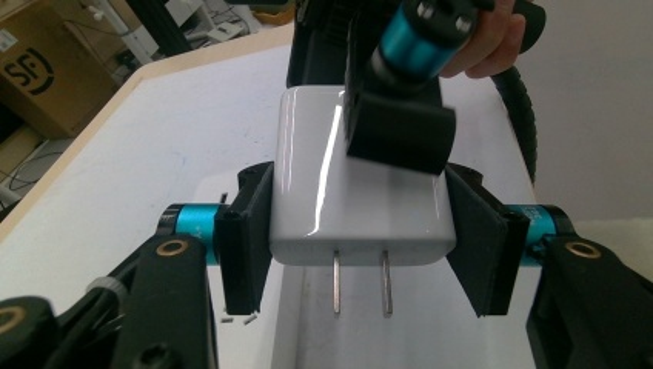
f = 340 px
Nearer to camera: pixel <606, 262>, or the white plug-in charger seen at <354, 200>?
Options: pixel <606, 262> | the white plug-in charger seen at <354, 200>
pixel <606, 262>
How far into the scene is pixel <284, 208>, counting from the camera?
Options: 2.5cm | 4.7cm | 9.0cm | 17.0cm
9.0cm
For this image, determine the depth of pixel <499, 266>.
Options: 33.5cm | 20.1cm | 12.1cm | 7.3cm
7.3cm
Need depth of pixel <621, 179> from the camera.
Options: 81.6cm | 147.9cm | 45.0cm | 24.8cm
81.6cm
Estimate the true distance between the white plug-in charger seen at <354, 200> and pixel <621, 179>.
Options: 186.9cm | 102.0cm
102.0cm
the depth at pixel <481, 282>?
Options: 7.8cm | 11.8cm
7.8cm
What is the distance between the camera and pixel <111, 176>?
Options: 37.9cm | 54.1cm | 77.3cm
37.9cm
